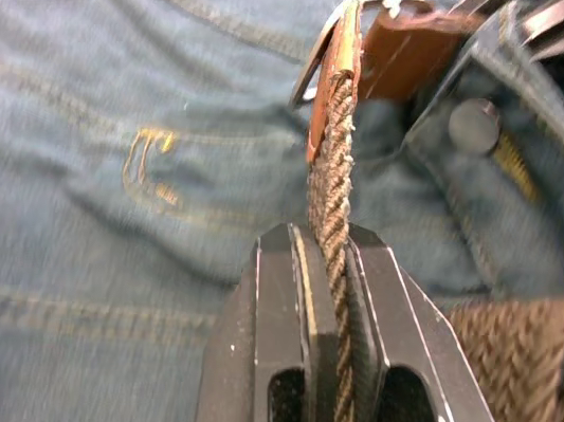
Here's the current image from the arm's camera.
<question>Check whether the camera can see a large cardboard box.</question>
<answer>Nope.</answer>
